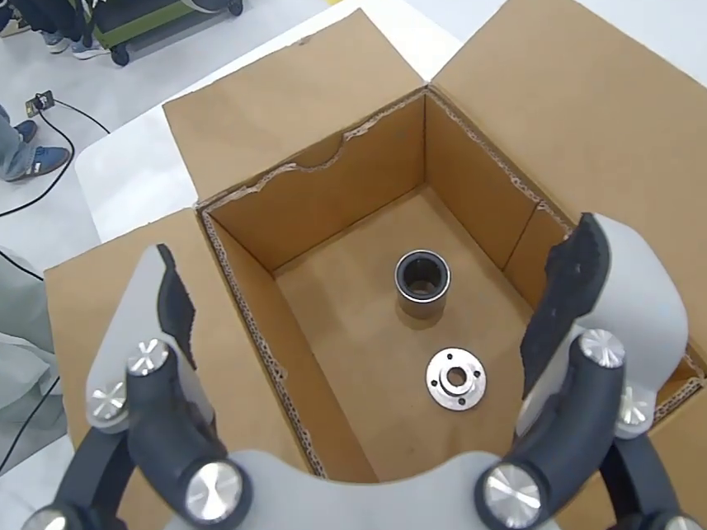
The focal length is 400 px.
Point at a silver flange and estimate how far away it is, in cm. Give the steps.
Location: (456, 379)
Edges: (455, 348), (455, 410)
Apparent size = 410 − 348 = 62 px
Physical size ≈ 5.6 cm
Distance = focal length × physical size / apparent size = 400 × 5.6 / 62 = 36.1 cm
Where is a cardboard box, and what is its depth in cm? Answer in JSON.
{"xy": [324, 161], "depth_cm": 36.1}
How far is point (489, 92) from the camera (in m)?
0.32
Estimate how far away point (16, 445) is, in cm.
77.6
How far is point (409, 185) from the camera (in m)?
0.47
